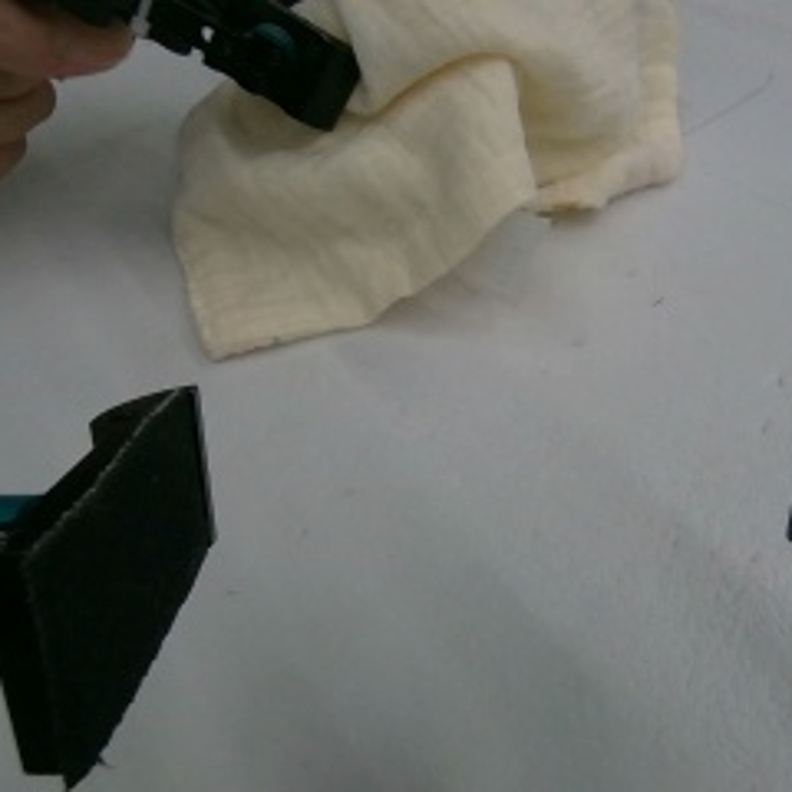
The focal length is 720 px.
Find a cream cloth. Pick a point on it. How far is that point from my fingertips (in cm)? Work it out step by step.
Where the fingertips would meet: pixel (481, 437), depth ≈ 11.2 cm
Cream cloth: pixel (509, 117), depth ≈ 19.6 cm
Forward = object depth − fingertip depth = 19.6 − 11.2 = 8.4 cm
Right of the fingertips ≈ 1.4 cm
Down from the fingertips ≈ -8.2 cm
Straight-line distance = √(forward² + right² + down²) = √(8.4² + 1.4² + (-8.2)²) = 11.8 cm
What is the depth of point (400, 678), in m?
0.14
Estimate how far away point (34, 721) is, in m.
0.06
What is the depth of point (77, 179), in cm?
26.9
